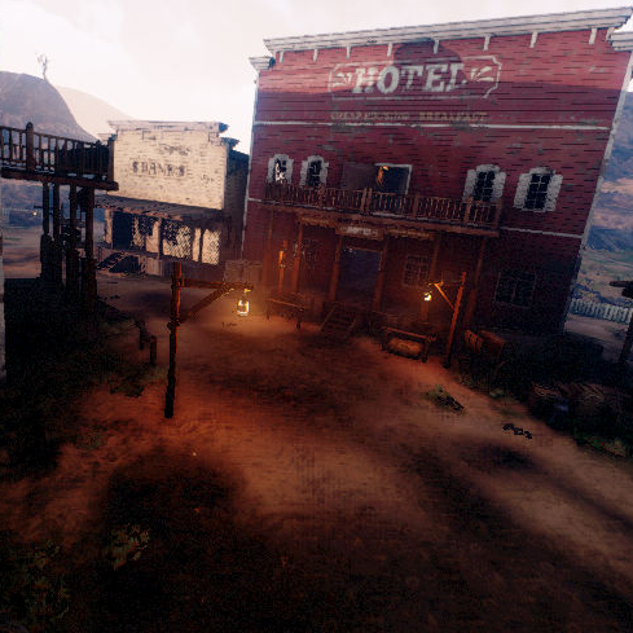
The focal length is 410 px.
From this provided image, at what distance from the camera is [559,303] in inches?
683

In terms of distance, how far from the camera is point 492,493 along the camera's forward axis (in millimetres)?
8058

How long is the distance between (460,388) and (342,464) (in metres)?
6.14

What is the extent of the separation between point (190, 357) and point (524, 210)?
1424cm

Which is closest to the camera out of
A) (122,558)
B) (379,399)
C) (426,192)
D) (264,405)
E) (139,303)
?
(122,558)

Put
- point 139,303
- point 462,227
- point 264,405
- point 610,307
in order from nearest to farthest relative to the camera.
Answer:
point 264,405 < point 462,227 < point 139,303 < point 610,307

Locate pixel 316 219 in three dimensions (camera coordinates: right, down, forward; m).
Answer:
(-0.06, -4.21, 17.71)

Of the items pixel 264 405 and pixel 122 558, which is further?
pixel 264 405

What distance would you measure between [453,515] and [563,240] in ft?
45.2

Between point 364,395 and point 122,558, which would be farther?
point 364,395

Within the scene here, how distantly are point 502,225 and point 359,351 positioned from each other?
8.42m

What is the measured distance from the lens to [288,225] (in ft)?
71.9

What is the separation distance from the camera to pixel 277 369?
12487 mm

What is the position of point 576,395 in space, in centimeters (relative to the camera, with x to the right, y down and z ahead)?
(669, 202, 1123)

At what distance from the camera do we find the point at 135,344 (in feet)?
41.7

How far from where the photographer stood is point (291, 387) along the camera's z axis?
1139 cm

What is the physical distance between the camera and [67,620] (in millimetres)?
4550

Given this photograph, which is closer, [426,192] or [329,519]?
[329,519]

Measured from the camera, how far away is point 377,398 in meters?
11.5

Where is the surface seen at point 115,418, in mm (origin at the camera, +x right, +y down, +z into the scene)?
(-4257, 2145, 8588)

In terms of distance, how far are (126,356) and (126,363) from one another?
2.15 ft

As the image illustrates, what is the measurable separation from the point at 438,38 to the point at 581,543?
60.8ft

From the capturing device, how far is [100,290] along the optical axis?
1877 cm
